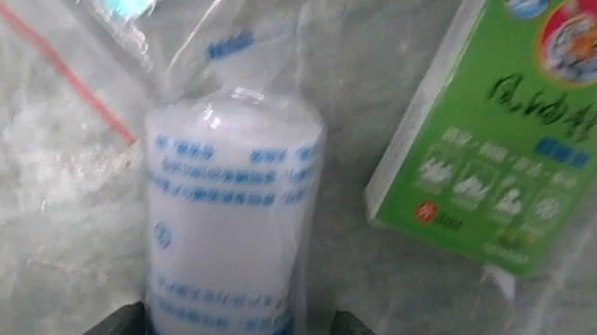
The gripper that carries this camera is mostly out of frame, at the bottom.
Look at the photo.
Sideways adjustment for the green box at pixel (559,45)? -> 2.2 in to the right.
Tell me how much farther the gripper must advance to line up with the green box. -> Roughly 0.5 in.
